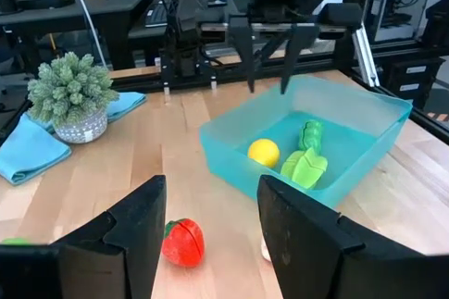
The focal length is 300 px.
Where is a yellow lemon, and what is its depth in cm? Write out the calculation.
Position in the image: (264, 150)
Edges: (252, 144), (278, 159)
Span in pixels = sqrt((278 - 252)^2 + (159 - 144)^2) = 30 px
True span ≈ 4.1 cm
Distance from the camera = focal length * true span / span in pixels = 300 * 4.1 / 30 = 41.0 cm
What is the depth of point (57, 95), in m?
0.460
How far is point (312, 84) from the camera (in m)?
0.519
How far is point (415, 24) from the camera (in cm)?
290.3
